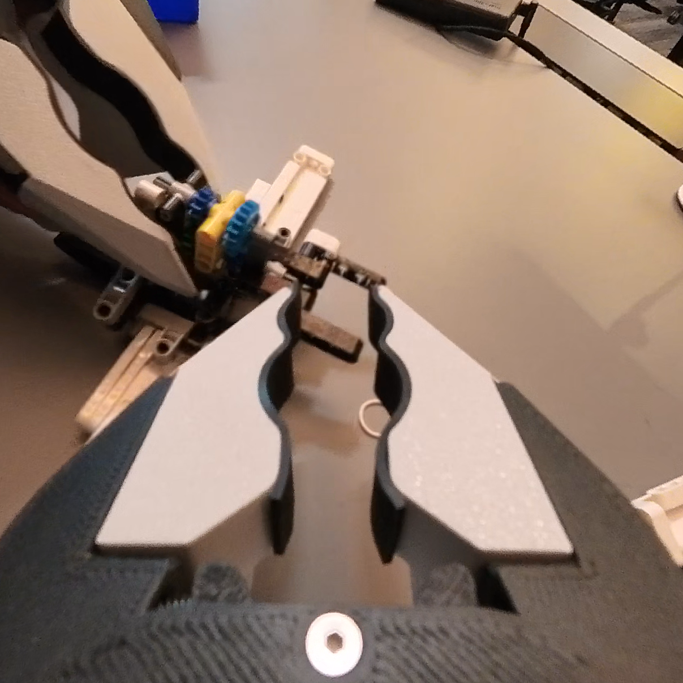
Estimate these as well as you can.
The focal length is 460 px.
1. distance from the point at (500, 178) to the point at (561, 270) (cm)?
In the real scene, the point at (500, 178) and the point at (561, 270) are separated by 8.4 centimetres, point to point.
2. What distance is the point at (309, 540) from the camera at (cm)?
Measured from the camera, the point at (309, 540) is 16.3 centimetres away.
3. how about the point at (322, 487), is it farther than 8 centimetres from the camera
yes
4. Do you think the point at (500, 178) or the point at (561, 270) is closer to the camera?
In the comparison between the point at (500, 178) and the point at (561, 270), the closer to the camera is the point at (561, 270).
